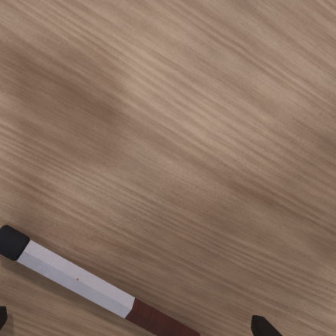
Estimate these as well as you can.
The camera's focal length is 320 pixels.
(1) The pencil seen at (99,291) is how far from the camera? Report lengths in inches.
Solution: I'd say 4.7 inches.
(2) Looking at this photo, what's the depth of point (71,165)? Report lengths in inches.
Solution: About 4.5 inches from the camera.
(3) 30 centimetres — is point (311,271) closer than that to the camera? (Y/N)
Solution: Y.
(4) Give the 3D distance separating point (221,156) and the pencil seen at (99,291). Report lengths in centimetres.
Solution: I'd say 7.0 centimetres.
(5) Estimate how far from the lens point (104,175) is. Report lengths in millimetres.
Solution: Its depth is about 118 millimetres.
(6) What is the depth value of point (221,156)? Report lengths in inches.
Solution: Roughly 4.8 inches from the viewpoint.
